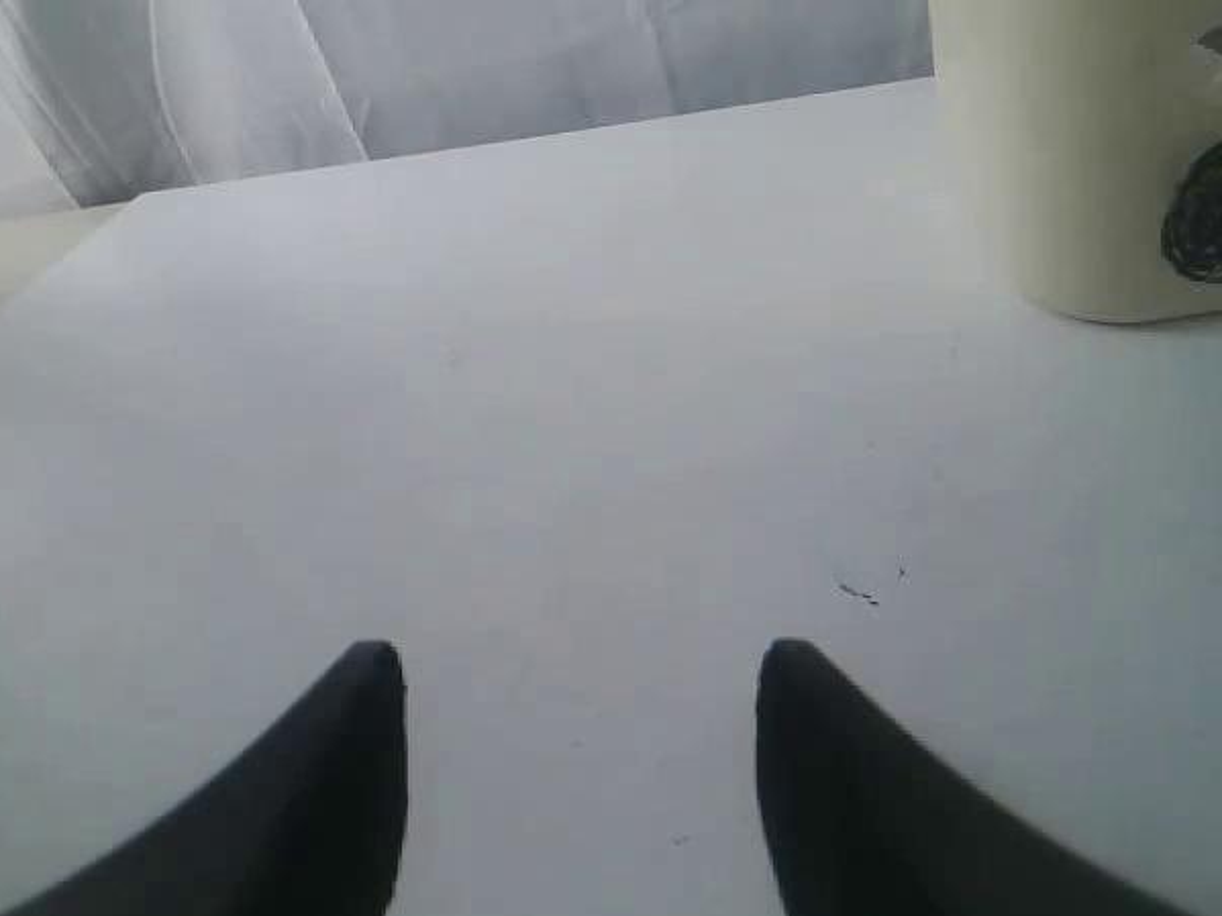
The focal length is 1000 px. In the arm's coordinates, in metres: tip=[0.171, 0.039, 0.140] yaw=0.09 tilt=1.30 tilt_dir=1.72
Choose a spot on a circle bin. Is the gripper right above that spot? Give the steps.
Circle bin: pixel (1080, 162)
Where the gripper would land: below the picture
Gap right in the picture ≈ 0.169 m
Gap up in the picture ≈ 0.271 m
Picture right, in the arm's axes = (cos(yaw), sin(yaw)) = (cos(0.09), sin(0.09)) = (0.996, 0.090)
Picture up, in the arm's axes = (-sin(yaw), cos(yaw)) = (-0.090, 0.996)
Move = gap right × picture right + gap up × picture up = 0.169 × (0.996, 0.090) + 0.271 × (-0.090, 0.996) = (0.144, 0.285) m
Target = tip + move = (0.171, 0.039) + (0.144, 0.285) = (0.315, 0.324) m
Distance to move = √(0.144² + 0.285²) = 0.319 m
Lined up (within 0.02 m)? 0.319 ≥ 0.02, so no
